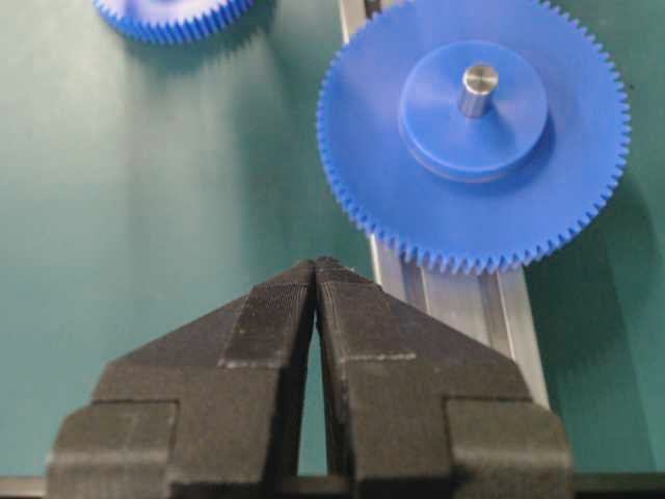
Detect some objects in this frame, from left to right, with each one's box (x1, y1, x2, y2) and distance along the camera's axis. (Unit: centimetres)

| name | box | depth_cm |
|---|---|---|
| blue plastic gear | [317, 0, 631, 273] | 25.5 |
| aluminum rail | [340, 0, 549, 408] | 27.8 |
| metal shaft | [459, 63, 499, 119] | 23.7 |

